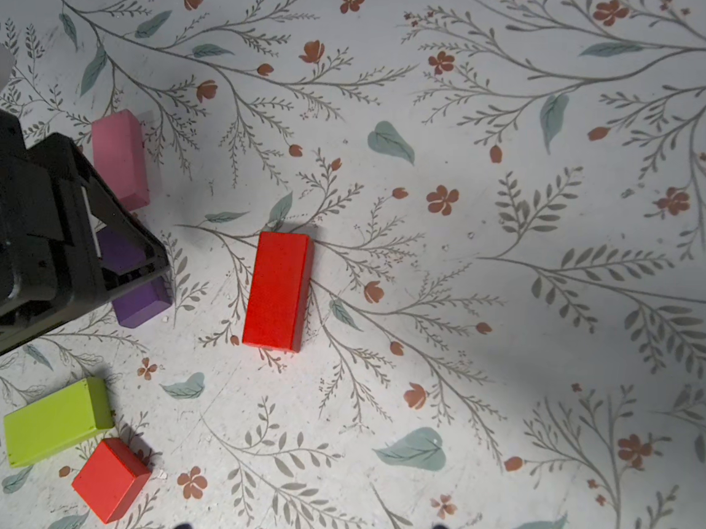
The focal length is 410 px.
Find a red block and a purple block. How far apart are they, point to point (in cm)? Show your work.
Red block: at (276, 308), depth ≈ 22.2 cm
Purple block: at (153, 303), depth ≈ 24.1 cm
Difference across the image ≈ 7.3 cm
Depth difference = 24.1 − 22.2 = 1.9 cm
Straight-line distance = √(difference across the image² + depth difference²) = √(7.3² + 1.9²) = 7.5 cm
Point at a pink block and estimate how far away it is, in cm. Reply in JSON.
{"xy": [117, 134], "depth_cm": 27.0}
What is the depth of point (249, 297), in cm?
24.3
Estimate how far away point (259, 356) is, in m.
0.23
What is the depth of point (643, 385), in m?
0.19
